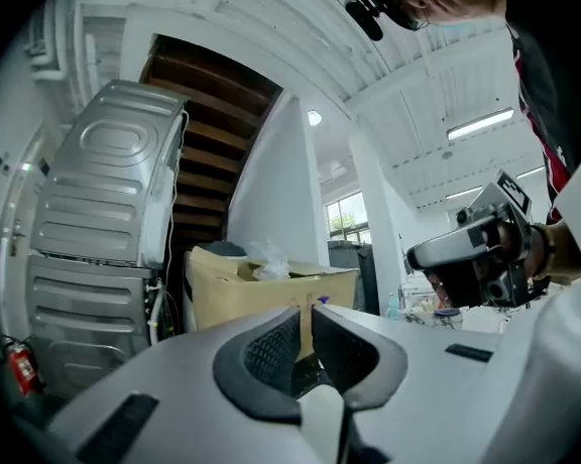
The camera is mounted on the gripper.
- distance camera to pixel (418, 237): 456 centimeters
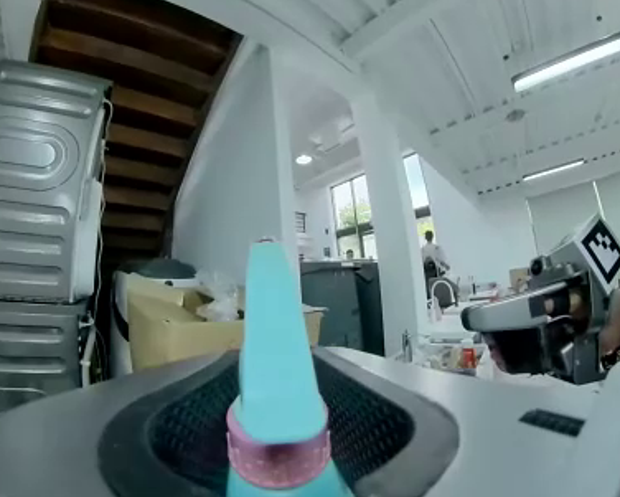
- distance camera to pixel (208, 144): 186 centimeters
